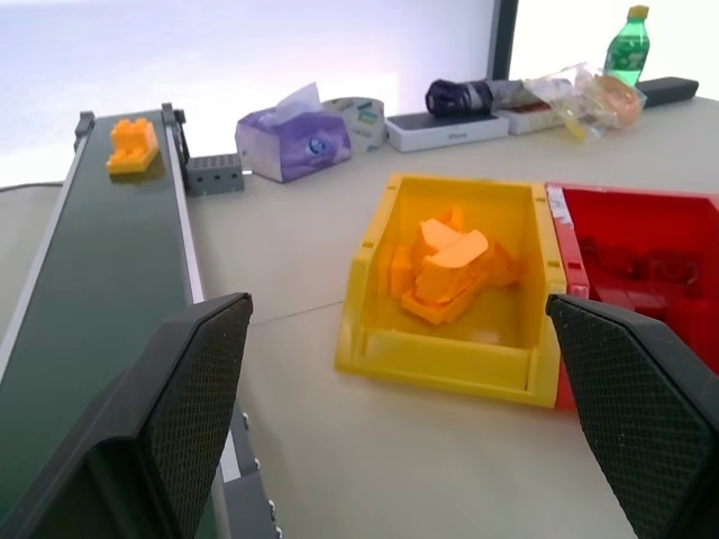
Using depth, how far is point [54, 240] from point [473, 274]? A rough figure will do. The 3D distance between point [54, 240] and point [473, 274] comes to 287 mm.
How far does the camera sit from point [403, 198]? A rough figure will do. The distance from the camera to point [403, 198] is 358 mm.
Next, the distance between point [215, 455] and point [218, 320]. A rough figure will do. The distance separating point [215, 455] and point [218, 320] is roughly 24 mm.
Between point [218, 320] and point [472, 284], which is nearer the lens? Between point [472, 284] and point [218, 320], the one that comes first in depth is point [218, 320].
